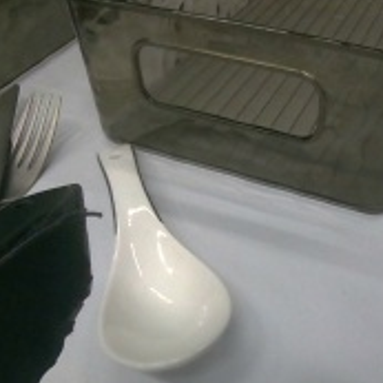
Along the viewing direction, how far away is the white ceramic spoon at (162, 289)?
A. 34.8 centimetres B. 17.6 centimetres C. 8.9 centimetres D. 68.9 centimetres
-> B
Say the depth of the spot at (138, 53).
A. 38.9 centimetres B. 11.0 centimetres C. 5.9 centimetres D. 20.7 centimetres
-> D
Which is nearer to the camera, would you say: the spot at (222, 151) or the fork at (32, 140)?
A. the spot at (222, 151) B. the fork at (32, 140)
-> A
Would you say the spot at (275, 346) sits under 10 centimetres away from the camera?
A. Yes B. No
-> B
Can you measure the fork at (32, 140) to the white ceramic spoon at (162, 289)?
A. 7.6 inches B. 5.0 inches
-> B
